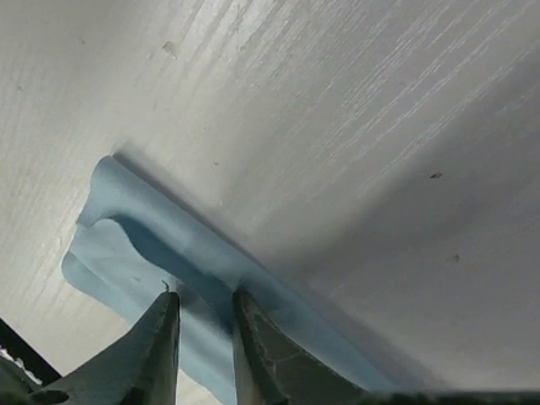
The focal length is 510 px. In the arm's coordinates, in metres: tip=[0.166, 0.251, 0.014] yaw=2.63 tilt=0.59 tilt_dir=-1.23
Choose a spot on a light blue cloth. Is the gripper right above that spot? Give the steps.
Light blue cloth: at (138, 245)
Going straight down, the gripper lands at: (208, 297)
Offset right in the picture ≈ -0.023 m
Offset up in the picture ≈ 0.013 m
Picture right, in the arm's axes = (cos(yaw), sin(yaw)) = (cos(2.63), sin(2.63)) = (-0.872, 0.490)
Picture up, in the arm's axes = (-sin(yaw), cos(yaw)) = (-0.490, -0.872)
Move = offset right × picture right + offset up × picture up = -0.023 × (-0.872, 0.490) + 0.013 × (-0.490, -0.872) = (0.014, -0.023) m
Goal = tip + move = (0.166, 0.251) + (0.014, -0.023) = (0.180, 0.228) m
Distance to move = √(0.014² + (-0.023)²) = 0.027 m
Lined up (within 0.02 m)? 0.027 ≥ 0.02, so no
